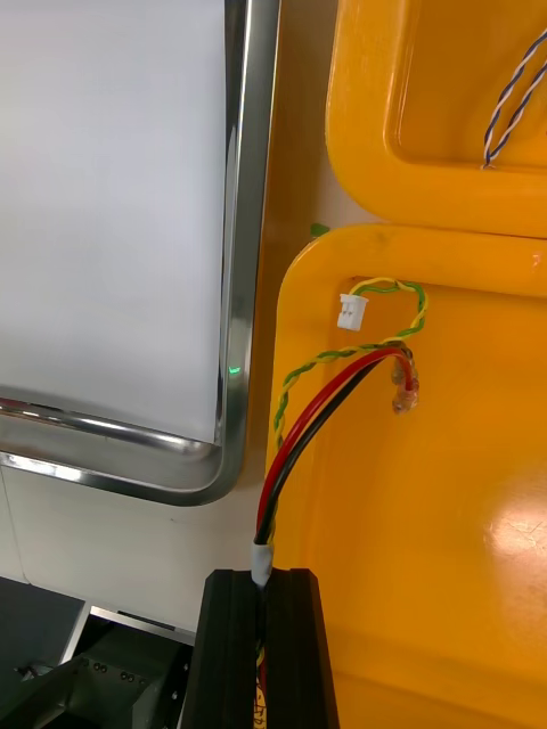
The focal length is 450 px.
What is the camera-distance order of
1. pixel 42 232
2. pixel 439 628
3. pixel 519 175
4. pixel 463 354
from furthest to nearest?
pixel 439 628
pixel 42 232
pixel 463 354
pixel 519 175

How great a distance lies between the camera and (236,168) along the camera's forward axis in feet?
0.529

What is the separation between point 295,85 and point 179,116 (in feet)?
0.160

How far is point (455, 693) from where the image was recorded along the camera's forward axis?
0.274 metres

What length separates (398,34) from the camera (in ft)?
0.351

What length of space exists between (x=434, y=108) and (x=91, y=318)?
181 millimetres

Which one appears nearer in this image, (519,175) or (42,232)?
(519,175)

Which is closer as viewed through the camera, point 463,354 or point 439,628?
point 463,354

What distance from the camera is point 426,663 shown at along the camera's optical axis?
0.271m

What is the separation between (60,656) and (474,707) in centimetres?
55.0

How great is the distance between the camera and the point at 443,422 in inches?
8.28

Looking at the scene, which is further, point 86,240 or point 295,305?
point 86,240

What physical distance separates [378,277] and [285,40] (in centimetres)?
11.0

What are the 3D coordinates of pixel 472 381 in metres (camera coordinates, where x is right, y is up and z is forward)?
(0.093, -0.008, 0.200)

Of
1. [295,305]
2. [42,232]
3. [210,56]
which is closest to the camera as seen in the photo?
[295,305]

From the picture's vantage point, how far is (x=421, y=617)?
0.258m

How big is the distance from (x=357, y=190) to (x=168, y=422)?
0.168 meters

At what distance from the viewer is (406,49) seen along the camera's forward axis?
0.121 m

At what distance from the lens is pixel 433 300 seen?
19.1 centimetres

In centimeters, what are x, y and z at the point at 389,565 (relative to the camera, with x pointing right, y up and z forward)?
(7.0, -11.2, 24.9)

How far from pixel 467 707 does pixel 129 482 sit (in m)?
0.252

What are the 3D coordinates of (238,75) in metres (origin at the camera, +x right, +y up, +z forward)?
(-0.010, 0.111, 0.171)

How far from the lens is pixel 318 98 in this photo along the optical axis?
17.5 centimetres
